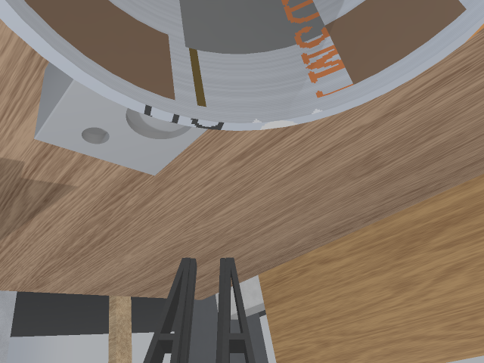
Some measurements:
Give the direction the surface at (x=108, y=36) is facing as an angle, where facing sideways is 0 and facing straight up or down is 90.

1°

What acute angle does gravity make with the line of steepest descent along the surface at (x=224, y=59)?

1°

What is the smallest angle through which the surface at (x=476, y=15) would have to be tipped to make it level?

89°

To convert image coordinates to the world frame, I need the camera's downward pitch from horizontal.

31°

